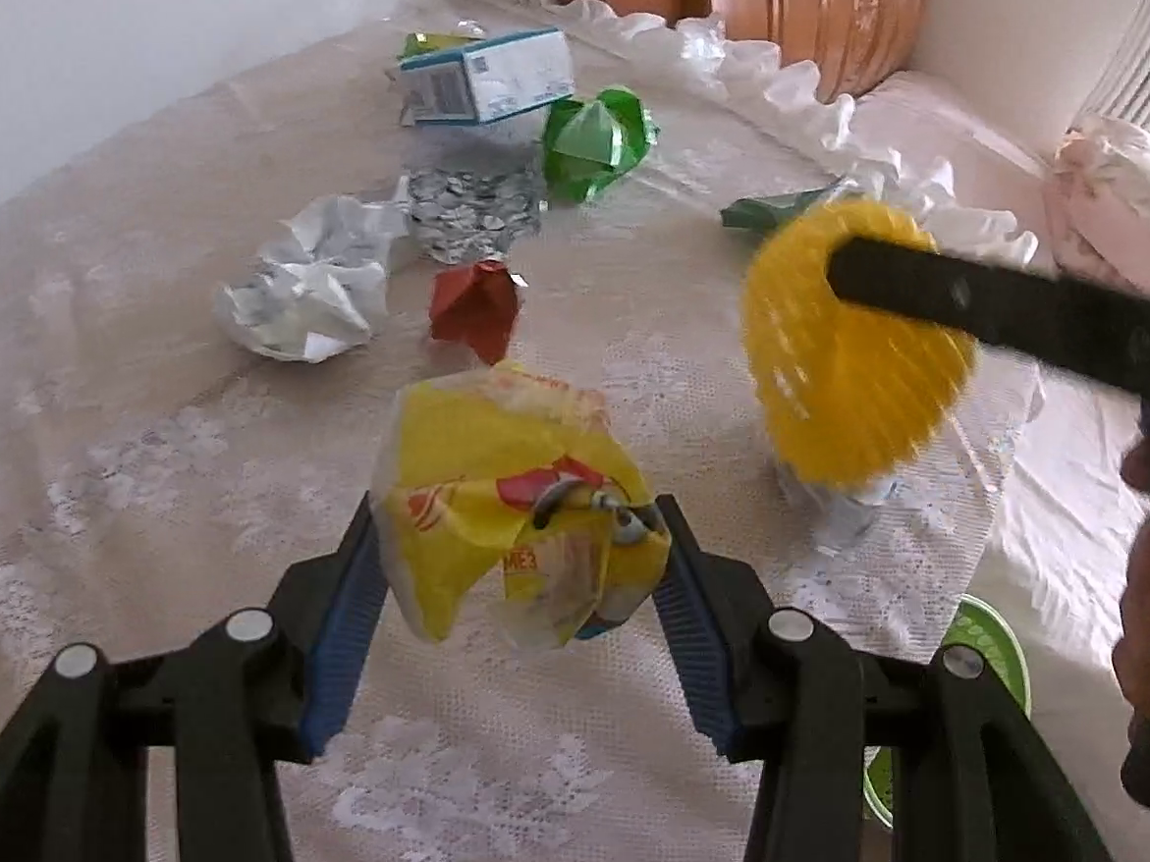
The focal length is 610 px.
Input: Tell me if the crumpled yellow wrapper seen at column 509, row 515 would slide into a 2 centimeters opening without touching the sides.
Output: no
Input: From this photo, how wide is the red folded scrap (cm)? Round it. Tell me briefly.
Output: Just about 4 centimeters.
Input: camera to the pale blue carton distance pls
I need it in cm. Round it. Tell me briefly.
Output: 28 centimeters.
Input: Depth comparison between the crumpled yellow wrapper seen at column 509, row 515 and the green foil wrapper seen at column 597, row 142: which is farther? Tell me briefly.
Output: It's the green foil wrapper.
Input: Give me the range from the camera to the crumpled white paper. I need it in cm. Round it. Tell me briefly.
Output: Its depth is about 22 centimeters.
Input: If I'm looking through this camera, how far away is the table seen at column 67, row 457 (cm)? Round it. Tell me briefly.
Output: Maybe 21 centimeters.
